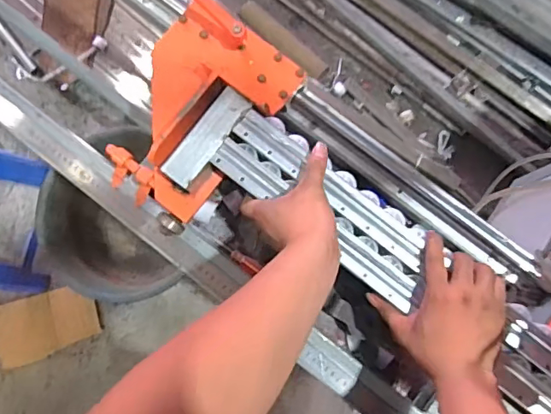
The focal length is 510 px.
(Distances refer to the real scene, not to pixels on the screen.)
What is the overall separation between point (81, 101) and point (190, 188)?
920 mm

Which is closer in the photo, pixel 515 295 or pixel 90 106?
pixel 515 295

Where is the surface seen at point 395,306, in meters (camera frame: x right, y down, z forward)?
(0.136, 0.112, 0.568)

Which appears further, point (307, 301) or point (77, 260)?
point (77, 260)

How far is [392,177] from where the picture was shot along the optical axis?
2.242 ft

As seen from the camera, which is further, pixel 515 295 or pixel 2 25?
pixel 2 25

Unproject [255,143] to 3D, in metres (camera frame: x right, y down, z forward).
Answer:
(-0.022, -0.075, 0.605)

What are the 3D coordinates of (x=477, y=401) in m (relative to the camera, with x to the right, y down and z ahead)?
(0.186, 0.178, 0.459)

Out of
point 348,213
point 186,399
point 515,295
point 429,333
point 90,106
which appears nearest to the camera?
point 186,399

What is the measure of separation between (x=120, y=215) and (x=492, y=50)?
1013 mm

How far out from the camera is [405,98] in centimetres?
132.5

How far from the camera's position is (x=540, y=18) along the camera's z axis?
119.3 cm

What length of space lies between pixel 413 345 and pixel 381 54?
97.9 centimetres

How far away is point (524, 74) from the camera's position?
1.230 m

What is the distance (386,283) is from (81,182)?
1.436 feet

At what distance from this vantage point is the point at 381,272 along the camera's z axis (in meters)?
0.575

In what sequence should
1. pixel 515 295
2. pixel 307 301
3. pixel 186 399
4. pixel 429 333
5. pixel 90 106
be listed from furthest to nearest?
pixel 90 106
pixel 515 295
pixel 429 333
pixel 307 301
pixel 186 399

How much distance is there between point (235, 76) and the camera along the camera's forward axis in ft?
2.160

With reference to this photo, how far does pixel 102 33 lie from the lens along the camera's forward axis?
1.426 m

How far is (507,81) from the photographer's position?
1.247 metres

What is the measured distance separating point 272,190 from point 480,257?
0.959 feet

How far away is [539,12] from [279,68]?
880mm

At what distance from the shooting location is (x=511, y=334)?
556 mm
